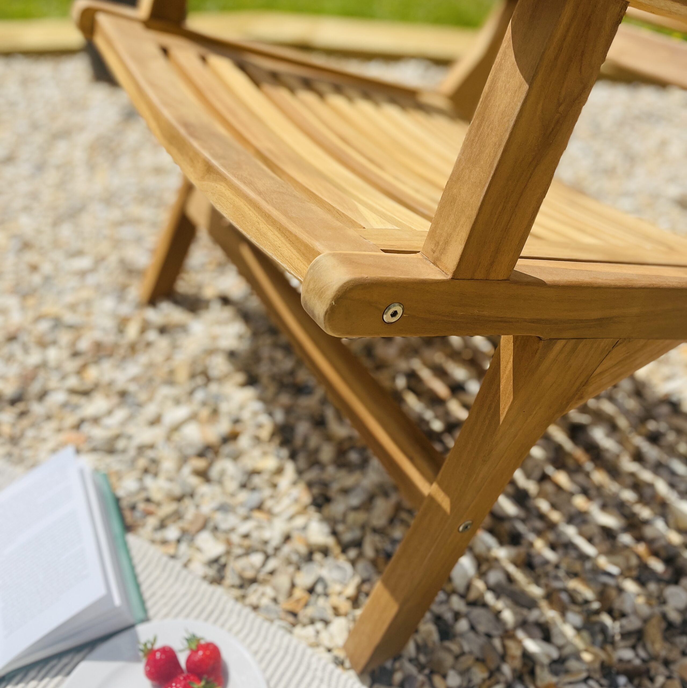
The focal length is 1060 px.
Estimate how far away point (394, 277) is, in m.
0.851
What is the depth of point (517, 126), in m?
0.835
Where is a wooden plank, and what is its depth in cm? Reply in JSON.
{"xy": [471, 482], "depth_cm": 104.1}
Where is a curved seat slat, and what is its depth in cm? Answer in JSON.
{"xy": [221, 155], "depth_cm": 100.5}
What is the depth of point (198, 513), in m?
1.353
